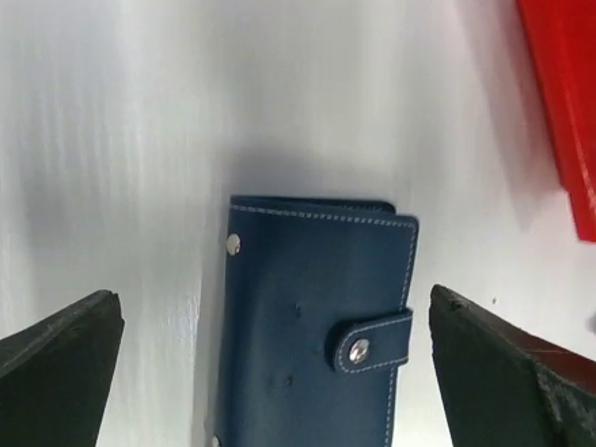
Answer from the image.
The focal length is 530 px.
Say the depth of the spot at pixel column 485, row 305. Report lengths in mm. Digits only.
256
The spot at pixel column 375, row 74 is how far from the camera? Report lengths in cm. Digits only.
20.5
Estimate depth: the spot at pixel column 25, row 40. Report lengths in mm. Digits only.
145
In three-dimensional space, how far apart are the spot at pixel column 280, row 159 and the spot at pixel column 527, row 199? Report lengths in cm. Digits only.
13.5
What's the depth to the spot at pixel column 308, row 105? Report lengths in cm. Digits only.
19.3
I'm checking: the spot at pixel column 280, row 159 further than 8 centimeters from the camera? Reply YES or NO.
YES.
